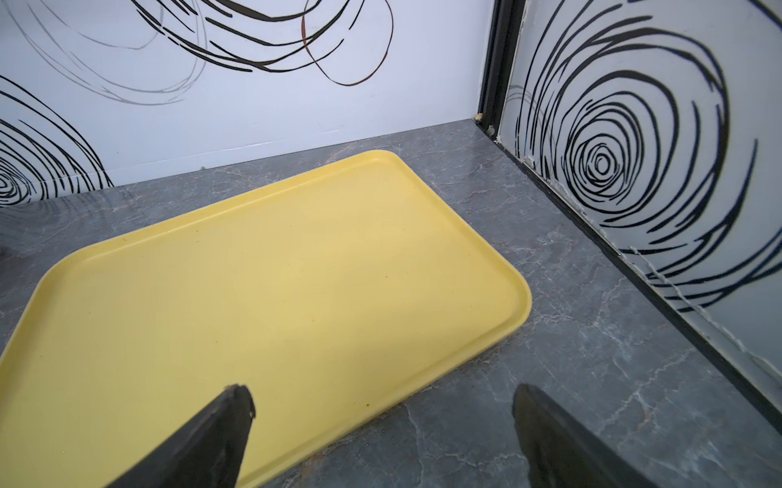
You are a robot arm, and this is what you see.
what sideways move puts the gripper in line with the yellow tray seen at x=321, y=290? A rough figure will do.
Answer:
left 2 inches
How much reach is still needed along the approach axis to get level with the yellow tray seen at x=321, y=290? A rough figure will do.
Answer:
~5 inches
